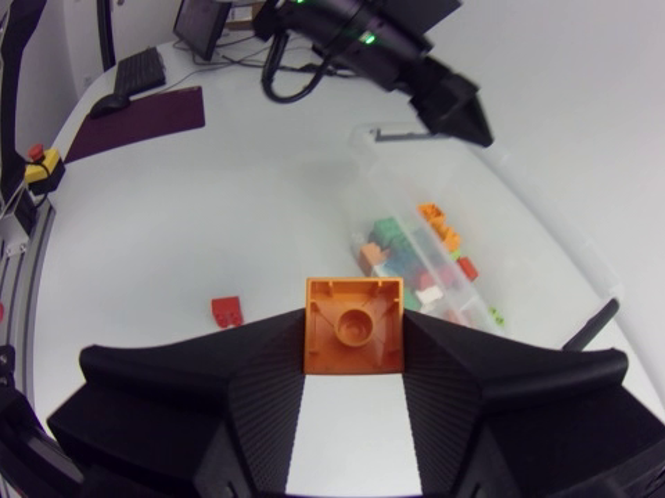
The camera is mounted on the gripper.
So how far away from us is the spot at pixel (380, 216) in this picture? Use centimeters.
31
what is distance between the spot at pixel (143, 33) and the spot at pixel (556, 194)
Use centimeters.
219
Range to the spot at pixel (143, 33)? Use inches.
53
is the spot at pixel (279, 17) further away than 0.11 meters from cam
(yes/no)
Yes.
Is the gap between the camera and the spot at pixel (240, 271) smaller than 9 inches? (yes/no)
No.
